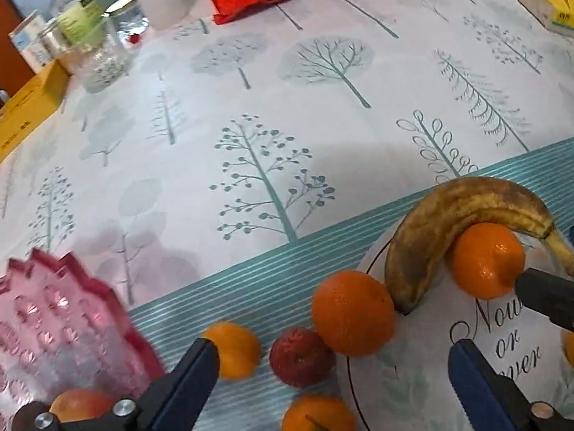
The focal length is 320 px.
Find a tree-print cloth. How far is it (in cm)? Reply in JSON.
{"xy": [279, 112], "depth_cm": 24.7}
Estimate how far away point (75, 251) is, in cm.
21.6
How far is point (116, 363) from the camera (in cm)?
15.6
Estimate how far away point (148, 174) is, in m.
0.24
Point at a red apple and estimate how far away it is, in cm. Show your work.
Pixel: (302, 356)
Edges: (279, 334), (320, 382)
Apparent size = √((320 - 279)² + (382 - 334)²) = 63 px
True size ≈ 3.4 cm
Depth = focal length · true size / apparent size = 320 · 3.4 / 63 = 17.3 cm
